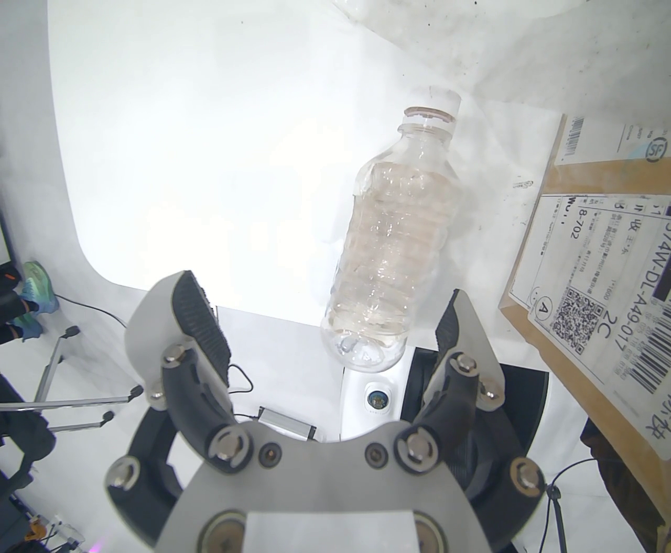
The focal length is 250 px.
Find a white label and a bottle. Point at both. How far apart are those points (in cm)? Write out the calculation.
White label: pixel (593, 277), depth ≈ 11.4 cm
Bottle: pixel (406, 196), depth ≈ 14.0 cm
Offset across the image ≈ 9.7 cm
Depth offset = 14.0 − 11.4 = 2.6 cm
Distance = √(offset across the image² + depth offset²) = √(9.7² + 2.6²) = 10.0 cm
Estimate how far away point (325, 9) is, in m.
0.158
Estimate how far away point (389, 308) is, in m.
0.166
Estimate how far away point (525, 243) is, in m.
0.180
